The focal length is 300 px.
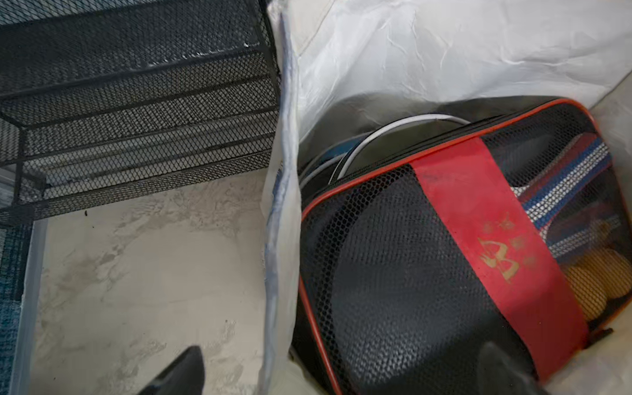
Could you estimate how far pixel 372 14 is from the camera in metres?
0.190

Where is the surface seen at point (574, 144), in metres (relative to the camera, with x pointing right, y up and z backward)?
(0.208, 0.040, -0.217)

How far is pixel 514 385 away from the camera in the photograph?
0.072m

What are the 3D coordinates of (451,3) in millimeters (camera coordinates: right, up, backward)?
(94, 125, -193)

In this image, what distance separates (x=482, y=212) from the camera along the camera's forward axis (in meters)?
0.189

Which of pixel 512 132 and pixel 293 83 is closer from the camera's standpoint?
pixel 293 83

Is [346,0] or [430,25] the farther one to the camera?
[430,25]

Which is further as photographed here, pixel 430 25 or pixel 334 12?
pixel 430 25

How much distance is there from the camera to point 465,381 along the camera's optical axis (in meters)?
0.174

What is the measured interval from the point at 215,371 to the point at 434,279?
0.288 meters

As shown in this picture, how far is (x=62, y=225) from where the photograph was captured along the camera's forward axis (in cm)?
43.3

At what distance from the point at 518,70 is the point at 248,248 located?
1.096ft

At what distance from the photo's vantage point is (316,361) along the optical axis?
166 mm

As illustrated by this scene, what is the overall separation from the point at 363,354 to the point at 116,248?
14.77 inches

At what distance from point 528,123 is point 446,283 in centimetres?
13.5

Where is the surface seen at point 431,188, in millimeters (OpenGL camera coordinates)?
(76, 5, -187)

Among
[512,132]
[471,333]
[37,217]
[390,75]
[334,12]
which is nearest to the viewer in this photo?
[334,12]

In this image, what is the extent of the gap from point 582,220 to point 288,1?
0.852 ft

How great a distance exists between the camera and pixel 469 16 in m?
0.197

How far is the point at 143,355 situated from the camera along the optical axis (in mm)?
367

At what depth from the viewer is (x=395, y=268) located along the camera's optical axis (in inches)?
6.90

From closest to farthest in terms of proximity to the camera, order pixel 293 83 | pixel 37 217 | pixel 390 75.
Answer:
1. pixel 293 83
2. pixel 390 75
3. pixel 37 217

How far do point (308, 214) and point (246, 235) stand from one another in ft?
0.764
